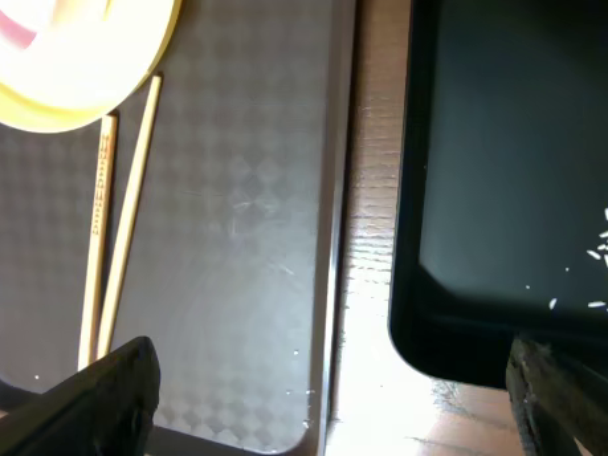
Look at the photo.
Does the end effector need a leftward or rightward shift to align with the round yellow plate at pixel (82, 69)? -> left
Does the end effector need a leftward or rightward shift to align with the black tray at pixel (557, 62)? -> right
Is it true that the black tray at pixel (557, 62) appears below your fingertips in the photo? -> no
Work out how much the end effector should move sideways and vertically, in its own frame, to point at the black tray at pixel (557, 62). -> 100 mm to the right, 54 mm up
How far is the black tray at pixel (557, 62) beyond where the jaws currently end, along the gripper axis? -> 125 mm
